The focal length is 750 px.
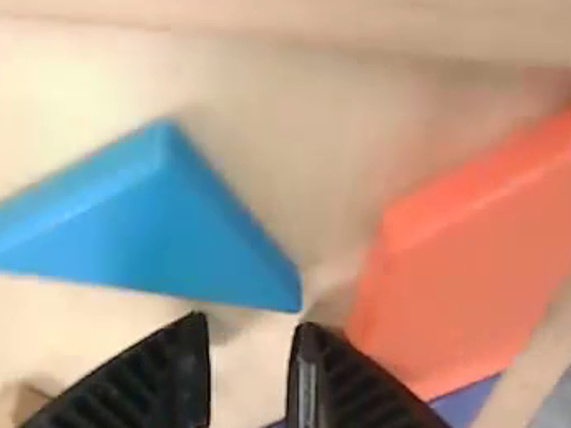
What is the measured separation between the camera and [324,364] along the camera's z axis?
116 millimetres

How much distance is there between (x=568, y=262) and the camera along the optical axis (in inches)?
4.36

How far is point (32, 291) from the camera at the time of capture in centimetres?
12.2

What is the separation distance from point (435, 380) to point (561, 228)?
38 millimetres

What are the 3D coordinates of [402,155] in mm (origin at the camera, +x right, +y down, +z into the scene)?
(17, -8, 107)

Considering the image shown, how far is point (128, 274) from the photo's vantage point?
0.367ft

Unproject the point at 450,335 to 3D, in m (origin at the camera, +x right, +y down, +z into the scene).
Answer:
(0.027, 0.020, 0.121)

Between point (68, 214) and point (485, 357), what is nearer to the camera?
point (68, 214)

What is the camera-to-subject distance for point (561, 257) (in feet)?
0.360

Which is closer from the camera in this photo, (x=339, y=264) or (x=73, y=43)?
(x=73, y=43)

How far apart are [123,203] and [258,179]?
0.065 feet

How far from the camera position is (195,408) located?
118 mm

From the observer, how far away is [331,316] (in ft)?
0.428

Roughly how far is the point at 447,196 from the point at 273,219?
0.026 metres

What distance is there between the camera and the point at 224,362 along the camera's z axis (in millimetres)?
138

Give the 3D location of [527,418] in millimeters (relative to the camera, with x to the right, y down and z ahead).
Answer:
(44, 38, 139)

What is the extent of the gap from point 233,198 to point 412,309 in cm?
3.3

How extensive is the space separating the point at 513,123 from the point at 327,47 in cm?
2.9

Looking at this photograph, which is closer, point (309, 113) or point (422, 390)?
point (309, 113)

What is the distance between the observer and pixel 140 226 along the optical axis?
10.5 centimetres
